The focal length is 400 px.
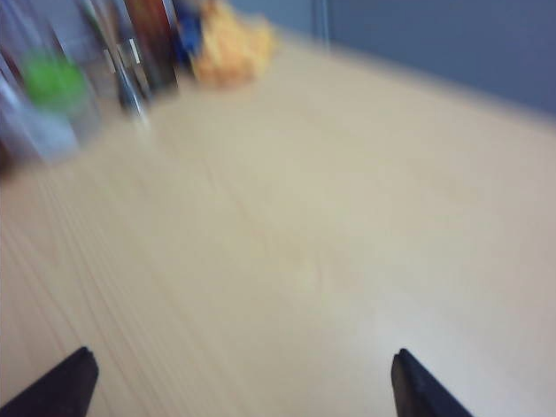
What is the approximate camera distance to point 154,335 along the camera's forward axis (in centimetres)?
36.1

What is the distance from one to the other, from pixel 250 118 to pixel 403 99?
0.235 meters

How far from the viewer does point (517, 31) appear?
4.754ft

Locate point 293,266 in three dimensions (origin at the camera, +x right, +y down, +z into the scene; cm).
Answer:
(1.5, 5.7, 39.8)

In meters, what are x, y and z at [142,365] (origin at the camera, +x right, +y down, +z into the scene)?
(-0.114, 0.131, 0.342)

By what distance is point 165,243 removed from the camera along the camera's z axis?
17.45 inches

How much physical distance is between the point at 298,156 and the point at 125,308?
28.1cm

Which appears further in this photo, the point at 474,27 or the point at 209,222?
the point at 474,27

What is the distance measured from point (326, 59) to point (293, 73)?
0.076 metres

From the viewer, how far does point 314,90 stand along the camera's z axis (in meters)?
0.670

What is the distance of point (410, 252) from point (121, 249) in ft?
1.002

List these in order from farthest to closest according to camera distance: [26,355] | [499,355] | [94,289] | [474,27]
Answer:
[474,27] > [94,289] > [26,355] > [499,355]

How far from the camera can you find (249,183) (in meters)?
0.504

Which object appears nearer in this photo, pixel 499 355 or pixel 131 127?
pixel 499 355

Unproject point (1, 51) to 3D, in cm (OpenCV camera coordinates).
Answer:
(-38.5, -21.8, 56.4)

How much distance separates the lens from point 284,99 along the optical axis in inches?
25.98

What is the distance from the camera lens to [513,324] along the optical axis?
0.326 metres

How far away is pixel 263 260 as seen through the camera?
40.8cm

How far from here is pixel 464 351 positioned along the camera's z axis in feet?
1.038

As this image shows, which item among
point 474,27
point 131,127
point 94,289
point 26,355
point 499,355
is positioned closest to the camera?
point 499,355

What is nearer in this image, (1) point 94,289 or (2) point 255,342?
(2) point 255,342

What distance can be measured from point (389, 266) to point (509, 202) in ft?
0.515

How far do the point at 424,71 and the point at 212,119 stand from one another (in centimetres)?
155.8
